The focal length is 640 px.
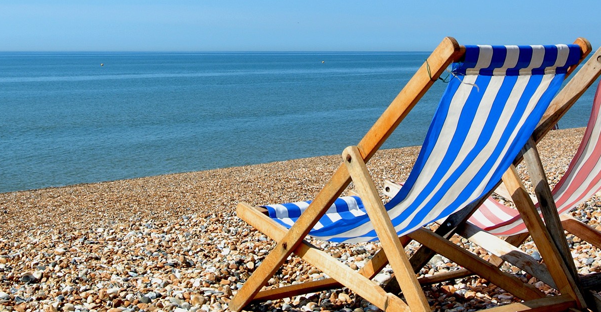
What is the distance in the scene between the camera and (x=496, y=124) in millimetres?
2617

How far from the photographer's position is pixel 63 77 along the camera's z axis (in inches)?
3083

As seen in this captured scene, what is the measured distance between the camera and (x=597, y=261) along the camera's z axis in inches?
161

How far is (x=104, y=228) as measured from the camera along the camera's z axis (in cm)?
694

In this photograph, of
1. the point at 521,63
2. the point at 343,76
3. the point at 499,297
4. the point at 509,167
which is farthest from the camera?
the point at 343,76

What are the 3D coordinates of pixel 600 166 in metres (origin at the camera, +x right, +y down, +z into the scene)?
(1.53, 0.05, 3.20)

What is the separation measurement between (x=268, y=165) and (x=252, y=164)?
1337 millimetres

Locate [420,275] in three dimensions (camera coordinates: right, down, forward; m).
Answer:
(0.78, 0.78, 4.12)

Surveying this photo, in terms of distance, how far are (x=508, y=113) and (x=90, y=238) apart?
15.3 feet

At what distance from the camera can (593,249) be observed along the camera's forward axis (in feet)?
14.4

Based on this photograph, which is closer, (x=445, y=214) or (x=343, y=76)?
(x=445, y=214)

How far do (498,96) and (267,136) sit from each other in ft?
71.3

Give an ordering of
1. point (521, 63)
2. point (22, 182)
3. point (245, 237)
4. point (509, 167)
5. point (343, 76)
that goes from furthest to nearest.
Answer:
point (343, 76) > point (22, 182) > point (245, 237) > point (509, 167) > point (521, 63)

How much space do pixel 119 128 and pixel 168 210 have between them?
19.2 metres

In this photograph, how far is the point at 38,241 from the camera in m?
6.31

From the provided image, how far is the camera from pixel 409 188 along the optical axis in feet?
9.24

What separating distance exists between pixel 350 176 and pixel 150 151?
1863 cm

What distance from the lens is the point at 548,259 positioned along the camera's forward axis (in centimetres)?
302

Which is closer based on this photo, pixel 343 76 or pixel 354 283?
pixel 354 283

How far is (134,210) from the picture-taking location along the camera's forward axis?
395 inches

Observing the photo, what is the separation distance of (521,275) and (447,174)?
1.75 m

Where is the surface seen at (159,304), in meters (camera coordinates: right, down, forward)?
(-0.83, 0.87, 3.78)

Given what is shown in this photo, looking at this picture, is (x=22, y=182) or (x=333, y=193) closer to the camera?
(x=333, y=193)
